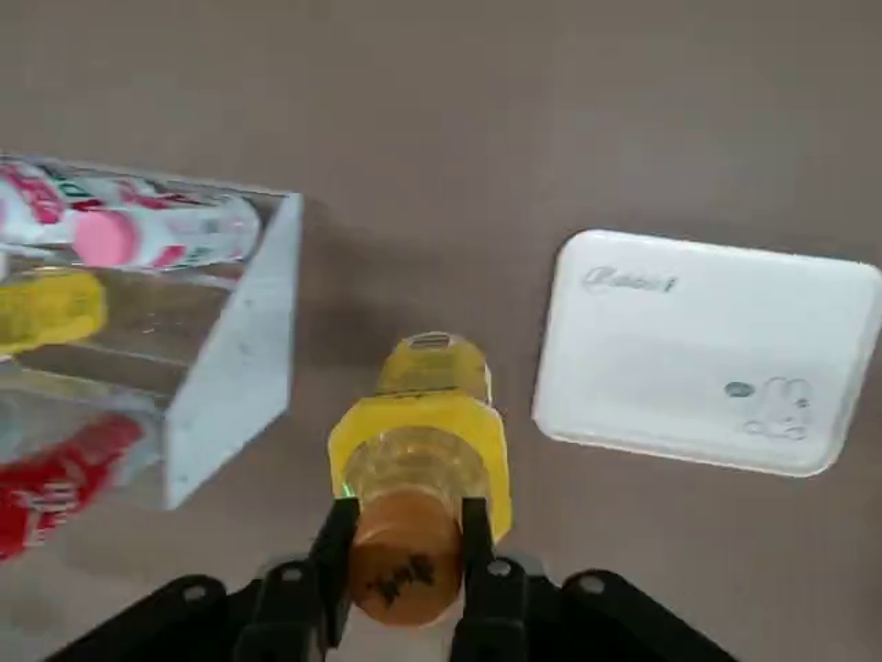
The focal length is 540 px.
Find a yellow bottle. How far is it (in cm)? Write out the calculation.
Position in the image: (418, 447)
Opposite edges: (335, 493), (505, 465)
Apparent size = √((505 − 335)² + (493 − 465)²) = 172 px
Real size ≈ 6.0 cm
Distance = focal length × real size / apparent size = 540 × 6.0 / 172 = 18.8 cm
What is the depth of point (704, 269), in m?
0.516
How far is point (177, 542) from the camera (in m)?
0.668
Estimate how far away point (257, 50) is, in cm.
52.2
